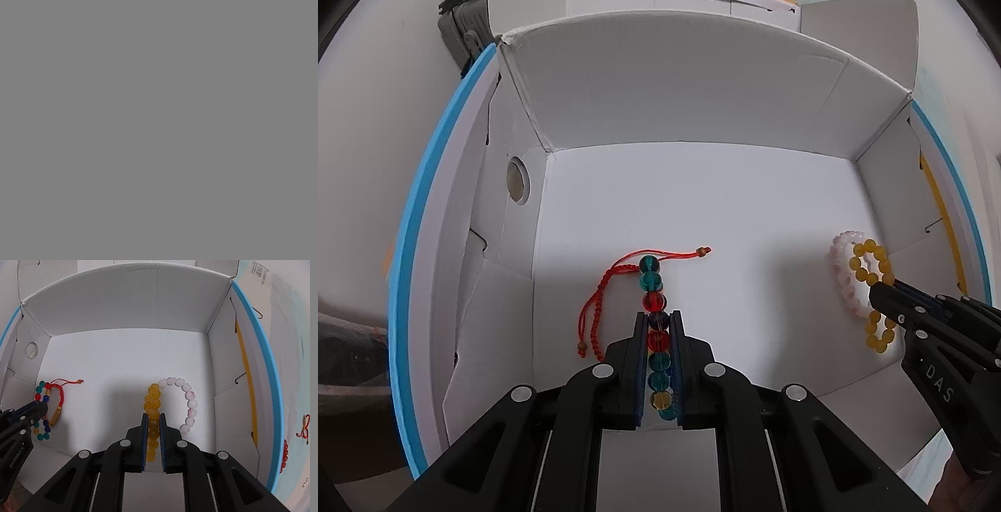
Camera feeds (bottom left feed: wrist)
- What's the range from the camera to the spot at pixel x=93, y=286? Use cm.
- 12.4 cm.
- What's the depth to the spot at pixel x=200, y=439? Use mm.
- 164 mm.
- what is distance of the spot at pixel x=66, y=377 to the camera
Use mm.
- 189 mm.
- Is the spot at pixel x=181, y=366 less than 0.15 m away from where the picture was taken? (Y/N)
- N.
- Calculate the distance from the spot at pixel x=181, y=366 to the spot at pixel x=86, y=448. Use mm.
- 187 mm.
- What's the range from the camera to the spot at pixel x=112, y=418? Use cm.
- 17.2 cm.
